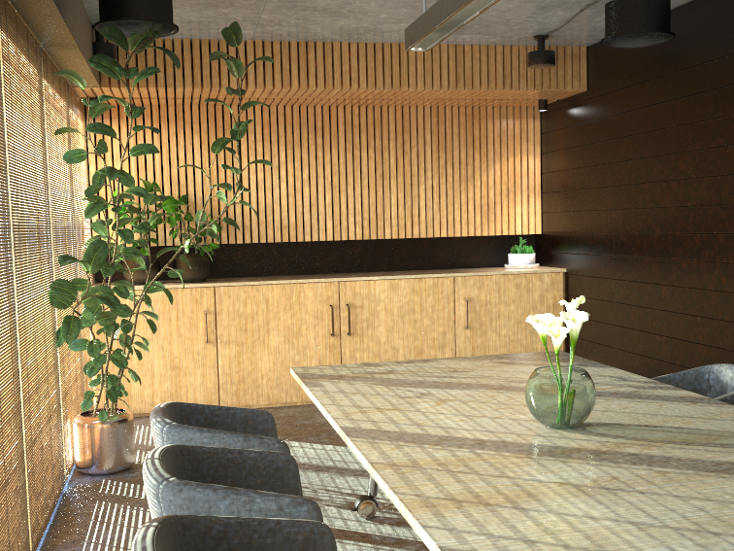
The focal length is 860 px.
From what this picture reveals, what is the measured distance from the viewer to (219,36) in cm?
767

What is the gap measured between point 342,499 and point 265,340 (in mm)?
3146

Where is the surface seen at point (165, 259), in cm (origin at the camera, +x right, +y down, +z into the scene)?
(-212, -16, 909)

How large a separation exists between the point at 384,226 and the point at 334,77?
195 cm

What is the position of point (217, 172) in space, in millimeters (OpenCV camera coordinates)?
(-1580, -1090, 9160)

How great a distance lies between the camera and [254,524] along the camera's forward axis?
108 inches

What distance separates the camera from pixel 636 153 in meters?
7.71

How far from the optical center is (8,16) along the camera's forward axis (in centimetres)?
476

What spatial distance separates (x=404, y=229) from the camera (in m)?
9.42

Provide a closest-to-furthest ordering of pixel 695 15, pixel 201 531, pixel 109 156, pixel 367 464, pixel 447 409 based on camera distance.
pixel 201 531 → pixel 367 464 → pixel 447 409 → pixel 695 15 → pixel 109 156

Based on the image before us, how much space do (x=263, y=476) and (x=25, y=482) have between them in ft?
5.49

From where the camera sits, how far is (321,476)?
6.18m

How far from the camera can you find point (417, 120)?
944 centimetres

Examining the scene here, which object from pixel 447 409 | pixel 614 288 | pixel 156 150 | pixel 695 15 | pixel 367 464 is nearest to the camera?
pixel 367 464

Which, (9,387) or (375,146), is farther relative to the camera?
(375,146)

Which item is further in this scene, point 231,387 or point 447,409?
point 231,387

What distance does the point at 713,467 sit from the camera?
297 centimetres

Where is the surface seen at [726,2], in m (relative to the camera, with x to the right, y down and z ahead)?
(2.66, -2.02, 6.40)

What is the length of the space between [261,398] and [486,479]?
19.3 ft

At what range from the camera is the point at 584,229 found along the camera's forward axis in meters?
8.74

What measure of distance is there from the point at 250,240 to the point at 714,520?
7062mm

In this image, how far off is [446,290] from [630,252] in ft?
6.38

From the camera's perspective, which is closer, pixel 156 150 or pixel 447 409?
pixel 447 409
